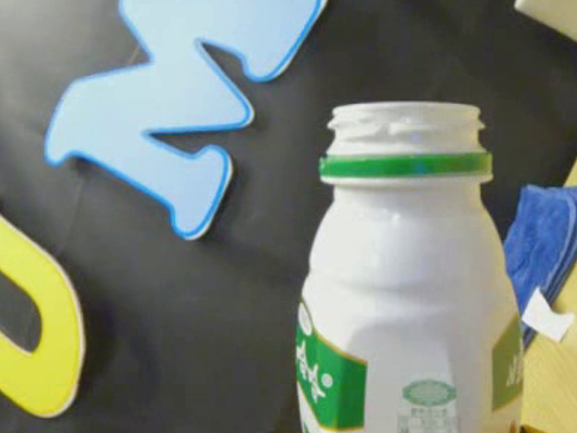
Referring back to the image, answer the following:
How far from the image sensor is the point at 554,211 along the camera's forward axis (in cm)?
44.6

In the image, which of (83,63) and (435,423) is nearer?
(435,423)

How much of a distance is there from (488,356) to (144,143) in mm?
533

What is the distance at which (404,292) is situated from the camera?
0.088m

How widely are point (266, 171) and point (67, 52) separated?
14.59 inches

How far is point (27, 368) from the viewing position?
0.631 meters

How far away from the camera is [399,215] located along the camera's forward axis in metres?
0.092

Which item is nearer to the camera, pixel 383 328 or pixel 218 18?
pixel 383 328

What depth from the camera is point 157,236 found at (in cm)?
56.1

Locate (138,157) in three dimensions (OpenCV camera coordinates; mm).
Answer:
(-185, -80, 558)

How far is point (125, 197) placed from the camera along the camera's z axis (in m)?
0.563

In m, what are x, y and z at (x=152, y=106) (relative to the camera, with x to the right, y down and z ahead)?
(-0.171, -0.150, 0.551)

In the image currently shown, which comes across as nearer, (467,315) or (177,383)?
(467,315)

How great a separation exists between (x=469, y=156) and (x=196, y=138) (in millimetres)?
486

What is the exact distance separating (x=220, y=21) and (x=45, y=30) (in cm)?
30.0

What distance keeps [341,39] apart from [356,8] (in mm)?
51

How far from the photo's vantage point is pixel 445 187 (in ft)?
0.298

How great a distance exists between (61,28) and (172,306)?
1.563 feet

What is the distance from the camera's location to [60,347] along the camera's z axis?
609 millimetres

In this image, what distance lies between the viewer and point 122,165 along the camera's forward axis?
56.2 centimetres

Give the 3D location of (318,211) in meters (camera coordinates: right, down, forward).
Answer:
(0.033, -0.007, 0.531)
